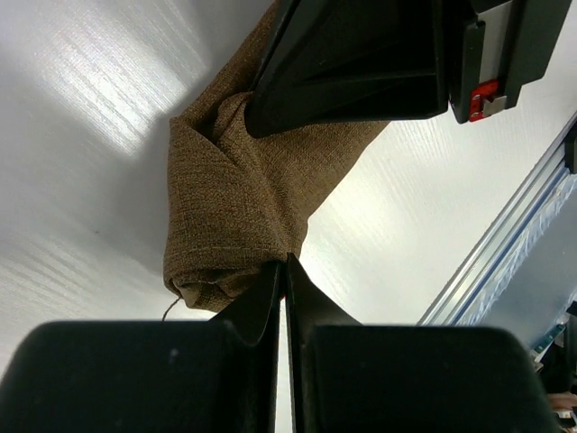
The camera sees the surface at 523,23 at a depth of 3 in.
The camera sees the cloth at 239,207 at a depth of 5 in.
The camera sees the surface at 427,227 at a depth of 12 in.
The camera sees the surface at 349,133 at a depth of 7 in.
The camera sees the surface at 474,264 at a depth of 15 in.
The camera sees the surface at 462,81 at a depth of 4 in.
Of the surface at 265,251 and the surface at 123,284, the more remote from the camera is the surface at 123,284.
